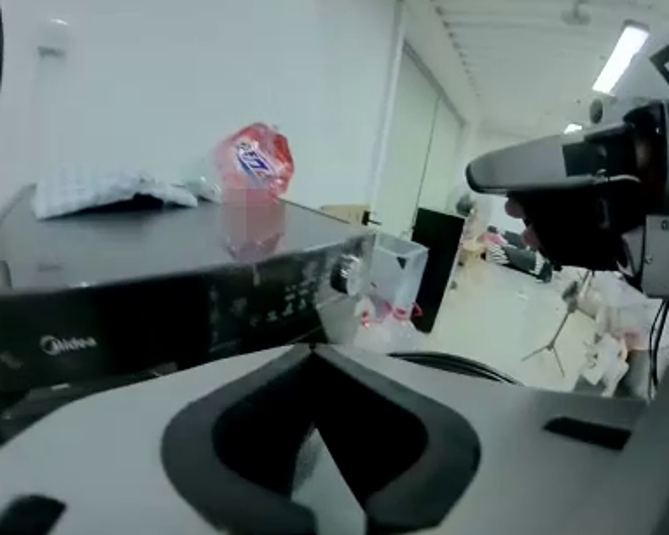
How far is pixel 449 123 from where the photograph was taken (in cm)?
371.4

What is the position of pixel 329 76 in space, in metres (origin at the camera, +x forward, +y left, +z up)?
(1.229, 0.012, 1.061)

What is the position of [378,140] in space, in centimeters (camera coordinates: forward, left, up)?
(186.2, -35.1, 96.1)

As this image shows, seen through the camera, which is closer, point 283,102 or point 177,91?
point 177,91

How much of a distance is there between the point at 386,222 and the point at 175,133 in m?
2.32

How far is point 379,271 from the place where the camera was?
1654 mm

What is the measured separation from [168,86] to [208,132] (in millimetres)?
231

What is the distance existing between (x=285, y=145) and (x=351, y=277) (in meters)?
0.39

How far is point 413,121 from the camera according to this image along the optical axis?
257.7 cm

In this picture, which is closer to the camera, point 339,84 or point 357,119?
point 339,84

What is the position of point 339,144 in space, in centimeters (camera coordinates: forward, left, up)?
(152.2, -4.2, 76.3)

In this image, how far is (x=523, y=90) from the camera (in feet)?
9.20

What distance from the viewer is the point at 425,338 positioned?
2241 mm

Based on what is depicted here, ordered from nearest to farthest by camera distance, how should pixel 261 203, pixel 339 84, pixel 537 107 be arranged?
pixel 261 203 → pixel 339 84 → pixel 537 107

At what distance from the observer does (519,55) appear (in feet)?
6.63

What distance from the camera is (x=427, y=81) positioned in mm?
2574

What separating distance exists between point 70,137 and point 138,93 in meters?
0.26

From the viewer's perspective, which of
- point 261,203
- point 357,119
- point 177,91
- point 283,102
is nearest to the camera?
point 261,203

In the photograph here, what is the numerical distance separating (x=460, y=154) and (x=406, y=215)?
8.410 ft

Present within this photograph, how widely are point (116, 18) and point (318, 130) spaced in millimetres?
1086

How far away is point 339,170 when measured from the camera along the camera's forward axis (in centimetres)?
162.2

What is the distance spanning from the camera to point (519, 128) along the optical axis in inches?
165.96
